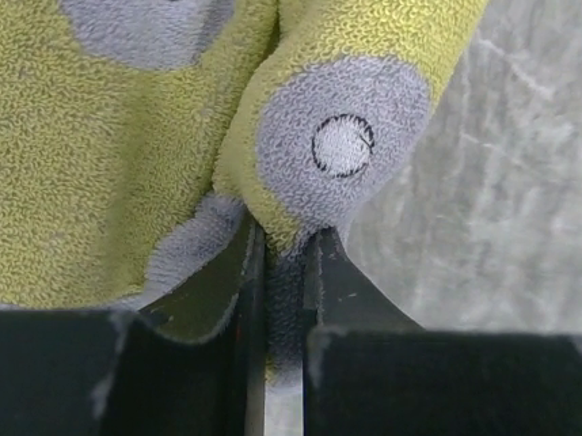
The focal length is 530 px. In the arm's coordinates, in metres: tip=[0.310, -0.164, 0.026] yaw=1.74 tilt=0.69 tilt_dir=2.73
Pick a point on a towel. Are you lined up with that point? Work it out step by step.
Towel: pixel (144, 48)
Going straight down, the gripper lands at: (274, 203)
Error right in the image ≈ -0.035 m
Error up in the image ≈ 0.049 m
Image right, in the arm's axes = (cos(yaw), sin(yaw)) = (cos(1.74), sin(1.74)) = (-0.168, 0.986)
Image up, in the arm's axes = (-sin(yaw), cos(yaw)) = (-0.986, -0.168)
Move = error right · image right + error up · image up = -0.035 · (-0.168, 0.986) + 0.049 · (-0.986, -0.168) = (-0.042, -0.043) m
Goal = tip + move = (0.310, -0.164) + (-0.042, -0.043) = (0.268, -0.207) m
Length of the move = √((-0.042)² + (-0.043)²) = 0.060 m
Lined up (within 0.02 m)? 0.060 ≥ 0.02, so no
